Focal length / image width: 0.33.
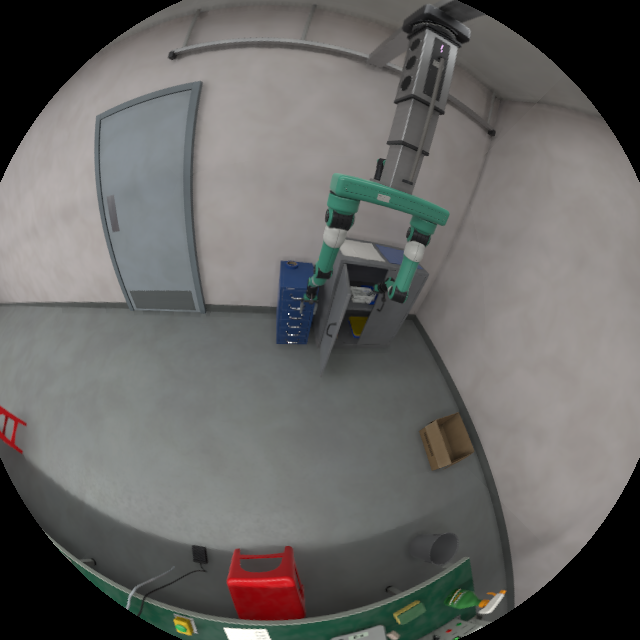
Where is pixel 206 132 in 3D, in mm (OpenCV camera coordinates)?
(-788, -1301, 884)

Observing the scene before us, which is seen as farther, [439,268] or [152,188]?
[439,268]

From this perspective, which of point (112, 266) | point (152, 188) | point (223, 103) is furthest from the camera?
point (112, 266)

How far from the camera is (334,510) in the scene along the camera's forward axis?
92.6cm

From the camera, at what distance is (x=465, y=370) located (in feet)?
5.335

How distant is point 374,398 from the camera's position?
5.291 ft

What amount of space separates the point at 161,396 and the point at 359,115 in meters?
2.536

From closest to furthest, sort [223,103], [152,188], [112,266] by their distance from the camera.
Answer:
[223,103]
[152,188]
[112,266]

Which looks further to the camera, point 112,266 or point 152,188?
point 112,266

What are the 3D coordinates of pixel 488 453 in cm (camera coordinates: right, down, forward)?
(147.3, 116.7, 114.3)

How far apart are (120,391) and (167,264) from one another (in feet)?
3.908

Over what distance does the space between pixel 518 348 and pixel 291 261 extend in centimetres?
198.9

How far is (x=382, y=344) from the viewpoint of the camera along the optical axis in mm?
2007

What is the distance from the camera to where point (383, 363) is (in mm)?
1910

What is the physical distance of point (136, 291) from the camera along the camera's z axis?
5.195ft

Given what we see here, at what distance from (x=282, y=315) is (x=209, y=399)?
0.867m

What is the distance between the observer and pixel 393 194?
64.3 centimetres

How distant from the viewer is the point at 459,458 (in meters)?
1.108

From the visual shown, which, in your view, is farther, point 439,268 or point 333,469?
point 439,268

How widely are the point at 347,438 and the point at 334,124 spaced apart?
2229 mm

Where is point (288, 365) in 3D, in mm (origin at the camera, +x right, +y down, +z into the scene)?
(-263, 379, 1708)

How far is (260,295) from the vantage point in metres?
1.959

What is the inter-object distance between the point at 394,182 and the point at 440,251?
1.572 metres
